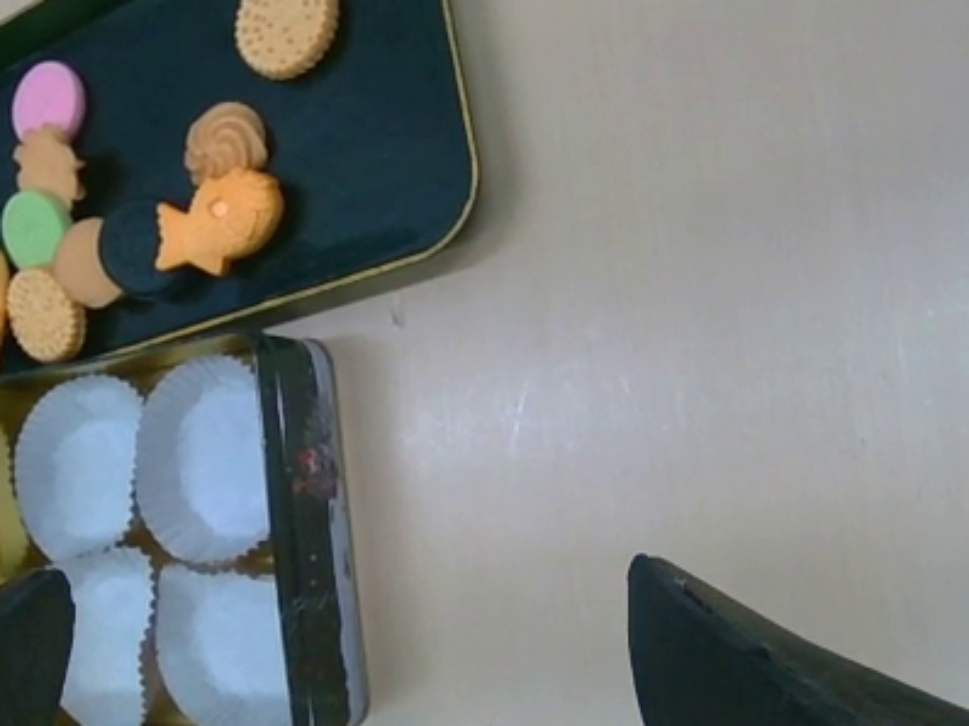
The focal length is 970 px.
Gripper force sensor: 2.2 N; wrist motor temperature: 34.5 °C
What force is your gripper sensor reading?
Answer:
My gripper force sensor reads 2.2 N.
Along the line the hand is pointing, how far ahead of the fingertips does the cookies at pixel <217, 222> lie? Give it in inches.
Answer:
10.2
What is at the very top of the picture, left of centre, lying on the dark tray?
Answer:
It is a round tan biscuit, or a toy one, with small holes in it.
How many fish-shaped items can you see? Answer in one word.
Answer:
One
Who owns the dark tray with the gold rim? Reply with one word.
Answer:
Unknown
